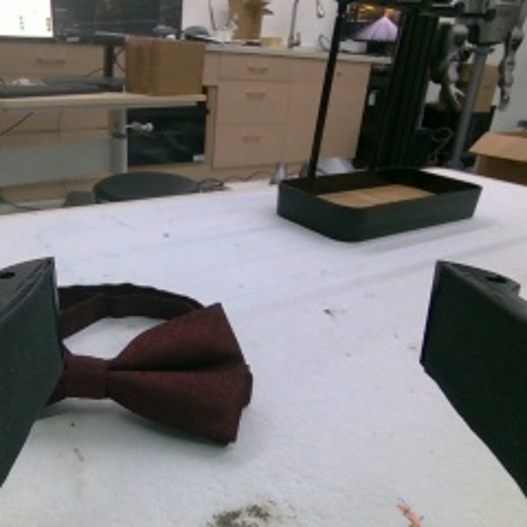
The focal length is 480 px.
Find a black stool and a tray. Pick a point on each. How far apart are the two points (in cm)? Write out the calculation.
Black stool: at (128, 185), depth ≈ 136.6 cm
Tray: at (312, 203), depth ≈ 40.5 cm
Difference in the image plane ≈ 33.9 cm
Depth difference = 136.6 - 40.5 = 96.1 cm
Straight-line distance = √(difference in the image plane² + depth difference²) = √(33.9² + 96.1²) = 101.9 cm
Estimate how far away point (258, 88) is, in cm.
294.7
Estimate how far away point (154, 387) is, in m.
0.179
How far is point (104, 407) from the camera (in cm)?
19.6
